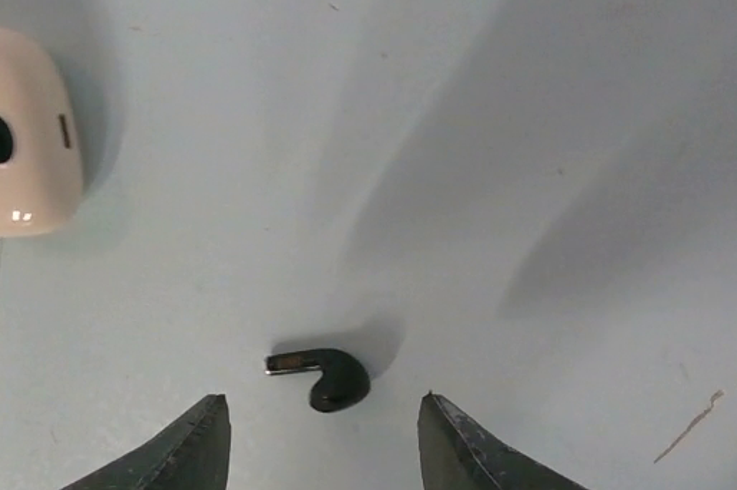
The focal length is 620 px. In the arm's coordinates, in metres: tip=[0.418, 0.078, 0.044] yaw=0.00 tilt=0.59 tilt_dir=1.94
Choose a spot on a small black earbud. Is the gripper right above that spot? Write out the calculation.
Small black earbud: pixel (340, 390)
Spot straight below the gripper: (346, 365)
Offset right in the image ≈ -0.001 m
Offset up in the image ≈ -0.006 m
Image right, in the arm's axes = (cos(yaw), sin(yaw)) = (cos(0.00), sin(0.00)) = (1.000, 0.000)
Image up, in the arm's axes = (-sin(yaw), cos(yaw)) = (0.000, 1.000)
Move = offset right * image right + offset up * image up = -0.001 * (1.000, 0.000) + (-0.006) * (0.000, 1.000) = (-0.001, -0.006) m
New position = tip + move = (0.418, 0.078) + (-0.001, -0.006) = (0.417, 0.072) m
Length of the move = sqrt((-0.001)^2 + (-0.006)^2) = 0.006 m
Lined up (within 0.02 m)? 0.006 < 0.02, so yes
